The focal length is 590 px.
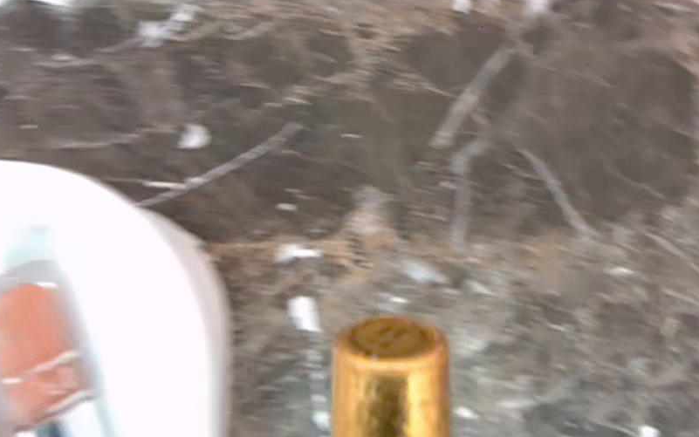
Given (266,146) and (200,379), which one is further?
(266,146)

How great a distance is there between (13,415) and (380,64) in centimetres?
15.3

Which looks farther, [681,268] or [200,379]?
[681,268]

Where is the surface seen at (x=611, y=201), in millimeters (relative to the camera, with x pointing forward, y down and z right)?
(202, -6, 92)

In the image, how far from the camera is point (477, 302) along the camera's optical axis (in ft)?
0.673

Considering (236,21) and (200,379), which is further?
(236,21)

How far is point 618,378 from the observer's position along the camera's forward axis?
20.4cm

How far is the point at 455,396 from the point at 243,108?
11.7 cm

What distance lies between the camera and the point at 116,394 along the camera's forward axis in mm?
207

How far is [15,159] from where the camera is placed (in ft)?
0.690

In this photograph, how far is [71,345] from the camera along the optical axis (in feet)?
0.645

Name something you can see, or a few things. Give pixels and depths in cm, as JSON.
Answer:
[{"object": "gold lipstick", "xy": [388, 406], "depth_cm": 8.6}]

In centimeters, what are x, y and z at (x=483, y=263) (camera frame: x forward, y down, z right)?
(20.5, 1.4, 4.7)

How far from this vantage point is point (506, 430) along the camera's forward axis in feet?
0.678

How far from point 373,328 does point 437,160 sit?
0.119m

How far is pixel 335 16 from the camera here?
0.203 metres

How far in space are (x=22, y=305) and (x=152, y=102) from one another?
7.1cm

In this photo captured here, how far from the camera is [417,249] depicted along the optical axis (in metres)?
0.205
